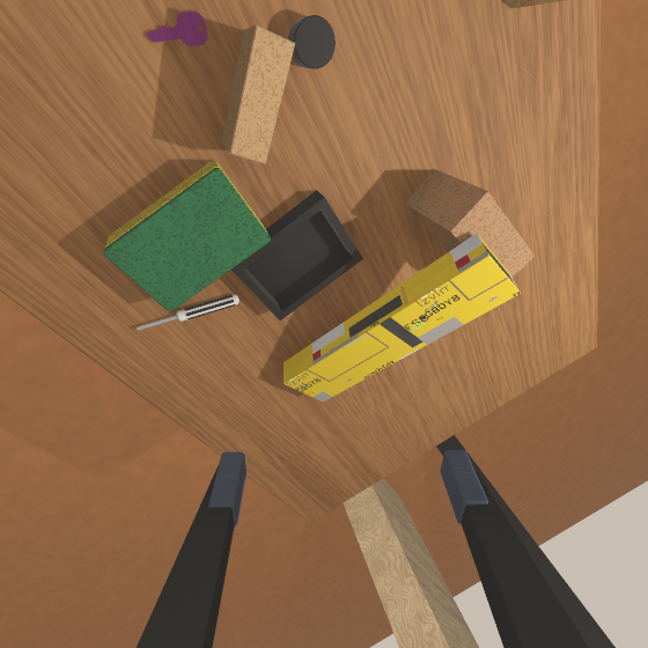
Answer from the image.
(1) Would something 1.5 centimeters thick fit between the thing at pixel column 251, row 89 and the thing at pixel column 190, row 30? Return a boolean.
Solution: true
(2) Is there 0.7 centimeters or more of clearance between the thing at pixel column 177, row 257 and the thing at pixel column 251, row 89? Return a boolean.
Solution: true
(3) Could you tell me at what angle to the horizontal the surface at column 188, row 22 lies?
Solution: about 0 deg
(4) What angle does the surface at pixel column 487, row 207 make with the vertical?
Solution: about 90 deg
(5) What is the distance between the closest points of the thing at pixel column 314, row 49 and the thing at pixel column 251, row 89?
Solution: about 0.8 centimeters
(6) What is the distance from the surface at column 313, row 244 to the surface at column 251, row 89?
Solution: about 15.7 centimeters
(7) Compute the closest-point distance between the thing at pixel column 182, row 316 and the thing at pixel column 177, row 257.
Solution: about 1.8 centimeters
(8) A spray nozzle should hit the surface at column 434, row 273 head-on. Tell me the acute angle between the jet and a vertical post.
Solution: about 90 deg
